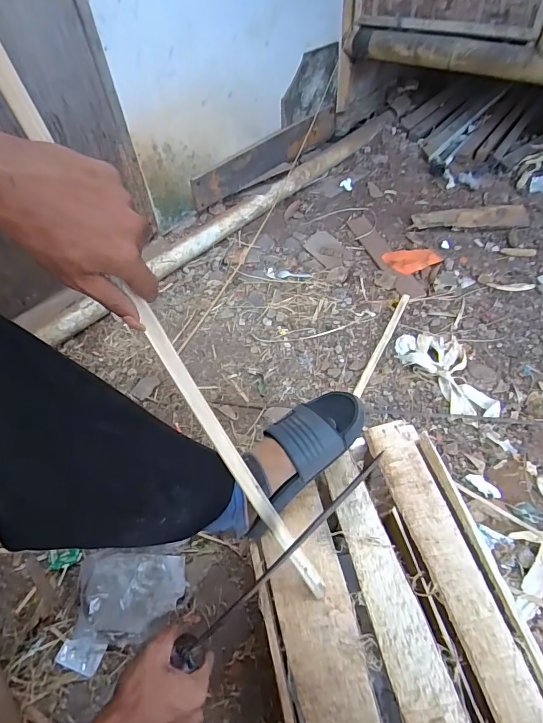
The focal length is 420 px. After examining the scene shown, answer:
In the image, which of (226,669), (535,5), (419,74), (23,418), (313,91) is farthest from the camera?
(419,74)

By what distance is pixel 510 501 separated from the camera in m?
1.024

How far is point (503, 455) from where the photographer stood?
1.104 metres

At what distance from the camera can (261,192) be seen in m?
1.821

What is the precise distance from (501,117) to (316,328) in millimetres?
1647

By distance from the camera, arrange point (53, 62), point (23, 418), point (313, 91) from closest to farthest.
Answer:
point (23, 418)
point (53, 62)
point (313, 91)

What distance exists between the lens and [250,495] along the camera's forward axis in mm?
452

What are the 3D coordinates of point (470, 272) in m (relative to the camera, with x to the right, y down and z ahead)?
(0.745, -0.336, 1.569)

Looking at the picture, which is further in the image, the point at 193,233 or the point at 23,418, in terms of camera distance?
the point at 193,233

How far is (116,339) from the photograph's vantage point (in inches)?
57.72

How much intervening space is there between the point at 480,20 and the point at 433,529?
1.969 m

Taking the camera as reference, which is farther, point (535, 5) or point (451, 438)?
point (535, 5)

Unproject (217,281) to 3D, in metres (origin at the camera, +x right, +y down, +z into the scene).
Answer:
(-0.208, -0.309, 1.617)

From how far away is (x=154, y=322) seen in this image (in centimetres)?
36.1

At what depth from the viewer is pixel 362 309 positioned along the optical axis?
4.816 ft

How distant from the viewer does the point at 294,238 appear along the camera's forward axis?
1745 mm

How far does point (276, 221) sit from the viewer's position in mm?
1797

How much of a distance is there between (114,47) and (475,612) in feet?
5.627

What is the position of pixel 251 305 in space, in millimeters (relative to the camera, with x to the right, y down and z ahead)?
(-71, -203, 1516)

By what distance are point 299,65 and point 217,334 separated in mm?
1270

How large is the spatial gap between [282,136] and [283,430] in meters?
1.676

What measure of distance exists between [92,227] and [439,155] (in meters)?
2.183

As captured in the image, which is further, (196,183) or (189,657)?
(196,183)
